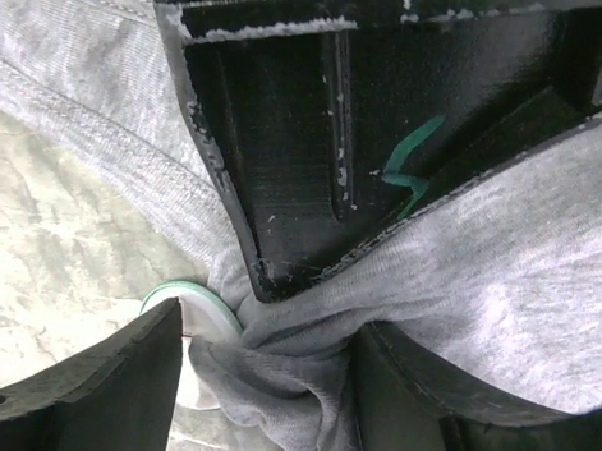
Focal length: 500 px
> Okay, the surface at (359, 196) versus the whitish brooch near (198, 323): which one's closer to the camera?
The surface at (359, 196)
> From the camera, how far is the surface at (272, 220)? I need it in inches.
Approx. 4.2 inches
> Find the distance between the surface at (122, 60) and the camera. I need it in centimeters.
Approx. 13.8 centimeters
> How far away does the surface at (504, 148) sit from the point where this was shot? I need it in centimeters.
Approx. 8.8 centimeters
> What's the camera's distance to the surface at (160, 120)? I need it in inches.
Approx. 5.6 inches
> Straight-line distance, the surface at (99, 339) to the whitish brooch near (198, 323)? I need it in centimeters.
Approx. 4.1 centimeters
